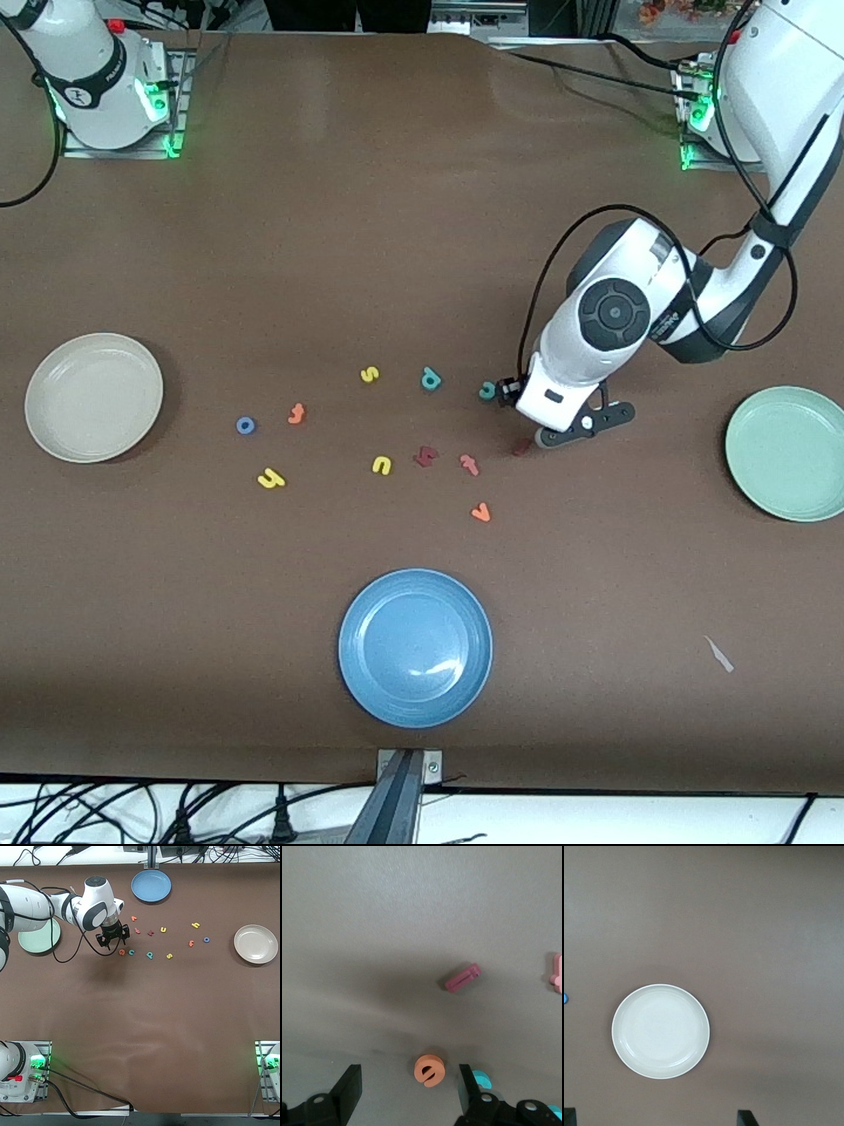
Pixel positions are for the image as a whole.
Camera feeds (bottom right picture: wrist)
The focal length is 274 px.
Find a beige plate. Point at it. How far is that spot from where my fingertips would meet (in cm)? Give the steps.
Where the fingertips would meet: pixel (659, 1115), depth ~ 16.4 cm
Beige plate: pixel (661, 1031), depth ~ 57.1 cm
Ahead = object depth - fingertip depth = 57.1 - 16.4 = 40.7 cm
Right of the fingertips ~ -2.2 cm
Down from the fingertips ~ -2.9 cm
Distance = sqrt(ahead**2 + right**2 + down**2) = sqrt(40.7**2 + (-2.2)**2 + (-2.9)**2) = 40.9 cm
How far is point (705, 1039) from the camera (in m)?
0.56
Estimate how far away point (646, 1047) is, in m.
0.58
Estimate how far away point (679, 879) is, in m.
0.52
